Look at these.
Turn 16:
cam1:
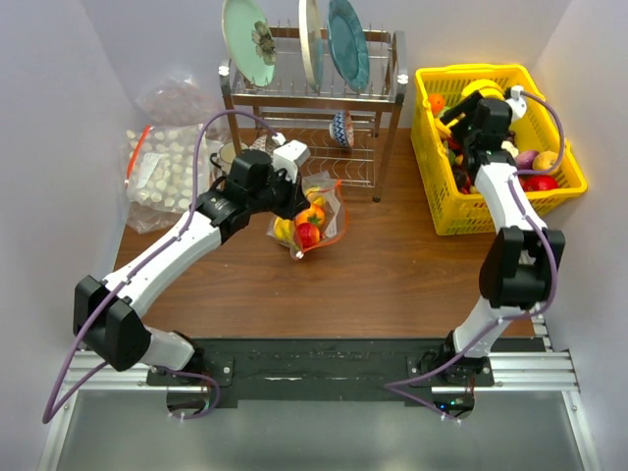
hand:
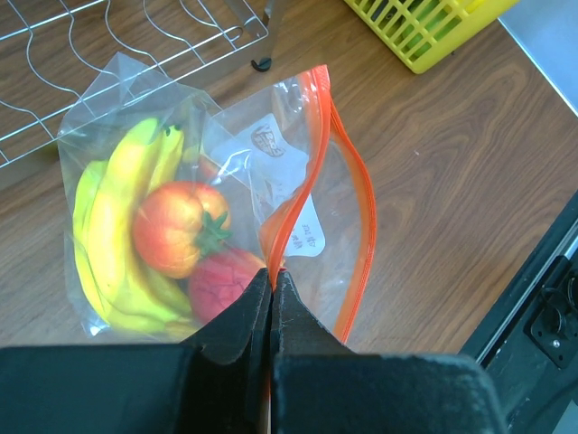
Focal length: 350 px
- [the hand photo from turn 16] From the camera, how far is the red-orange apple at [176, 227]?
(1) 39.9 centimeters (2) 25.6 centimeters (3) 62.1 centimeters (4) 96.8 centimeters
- (2) 25.6 centimeters
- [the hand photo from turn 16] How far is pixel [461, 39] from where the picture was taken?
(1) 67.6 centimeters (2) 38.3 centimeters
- (2) 38.3 centimeters
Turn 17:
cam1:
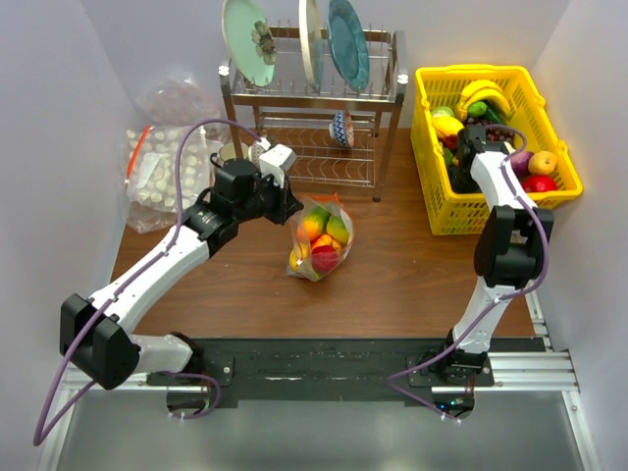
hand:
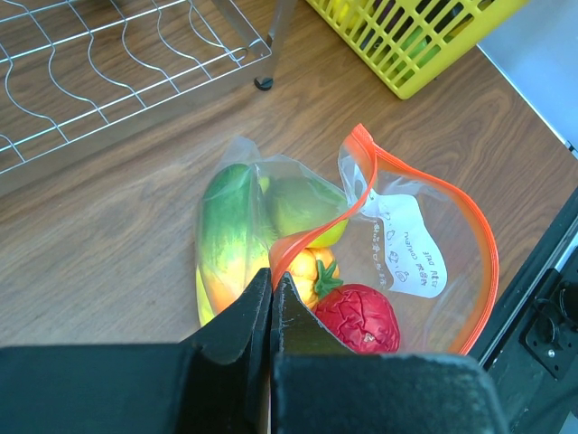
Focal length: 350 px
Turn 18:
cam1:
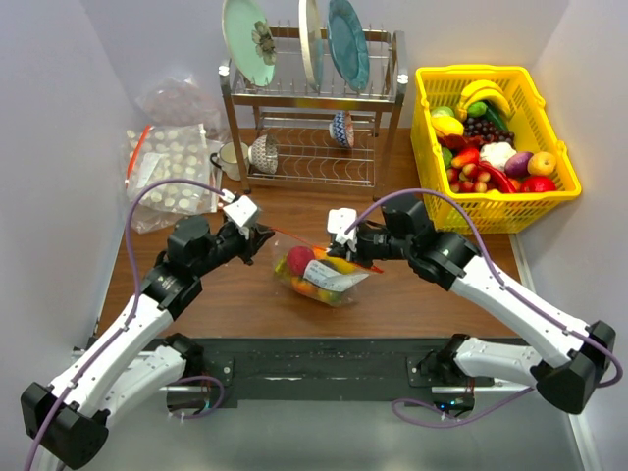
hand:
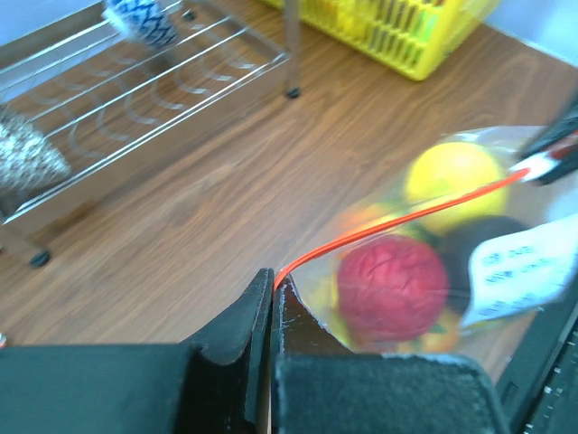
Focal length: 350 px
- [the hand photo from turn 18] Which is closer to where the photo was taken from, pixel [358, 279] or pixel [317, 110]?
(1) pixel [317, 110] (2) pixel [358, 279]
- (2) pixel [358, 279]
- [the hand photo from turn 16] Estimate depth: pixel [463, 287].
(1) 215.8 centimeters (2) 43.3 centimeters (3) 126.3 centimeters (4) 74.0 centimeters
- (2) 43.3 centimeters
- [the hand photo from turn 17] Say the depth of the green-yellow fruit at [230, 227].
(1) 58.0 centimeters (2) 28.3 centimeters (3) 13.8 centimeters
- (2) 28.3 centimeters
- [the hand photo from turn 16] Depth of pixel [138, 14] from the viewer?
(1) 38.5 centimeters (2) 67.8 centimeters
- (1) 38.5 centimeters
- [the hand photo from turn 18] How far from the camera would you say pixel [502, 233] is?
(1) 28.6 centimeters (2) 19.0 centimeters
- (2) 19.0 centimeters
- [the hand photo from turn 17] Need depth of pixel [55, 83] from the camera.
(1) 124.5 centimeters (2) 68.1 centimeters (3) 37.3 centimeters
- (3) 37.3 centimeters
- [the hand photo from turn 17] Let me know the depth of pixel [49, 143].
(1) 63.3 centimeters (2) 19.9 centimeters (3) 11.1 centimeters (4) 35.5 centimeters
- (4) 35.5 centimeters
